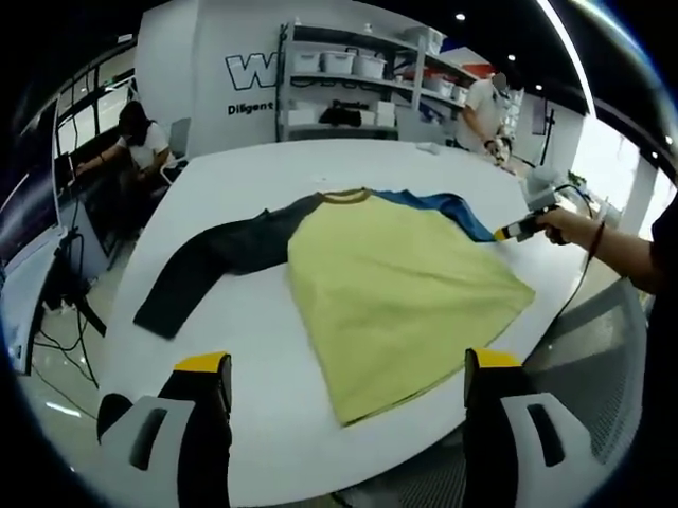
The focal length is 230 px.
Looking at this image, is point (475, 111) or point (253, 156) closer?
point (253, 156)

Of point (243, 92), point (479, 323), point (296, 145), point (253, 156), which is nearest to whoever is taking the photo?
point (479, 323)

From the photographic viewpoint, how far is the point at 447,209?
48.1cm

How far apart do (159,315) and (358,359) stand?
260 mm

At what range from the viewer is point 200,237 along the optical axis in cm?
30.7

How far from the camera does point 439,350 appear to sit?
219mm

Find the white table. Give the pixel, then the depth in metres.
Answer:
(244, 179), 0.579 metres

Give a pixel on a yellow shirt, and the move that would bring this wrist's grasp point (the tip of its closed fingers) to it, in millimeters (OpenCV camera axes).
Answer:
(392, 286), offset (67, -8, 168)

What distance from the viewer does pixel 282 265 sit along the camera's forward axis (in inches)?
12.47

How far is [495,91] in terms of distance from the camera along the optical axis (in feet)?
3.47

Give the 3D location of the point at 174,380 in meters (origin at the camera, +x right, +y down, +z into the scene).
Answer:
(-0.071, 0.053, 0.063)

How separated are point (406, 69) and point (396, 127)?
47.10 inches

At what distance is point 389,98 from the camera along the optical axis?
251.8cm

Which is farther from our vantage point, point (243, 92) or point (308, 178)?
point (243, 92)

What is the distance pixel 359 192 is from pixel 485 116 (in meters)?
1.53

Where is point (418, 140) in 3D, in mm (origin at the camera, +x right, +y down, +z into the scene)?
(614, -934, 1595)

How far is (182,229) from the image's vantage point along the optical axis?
371mm

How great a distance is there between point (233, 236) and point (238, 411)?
26.9 centimetres

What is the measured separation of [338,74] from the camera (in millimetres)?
1620
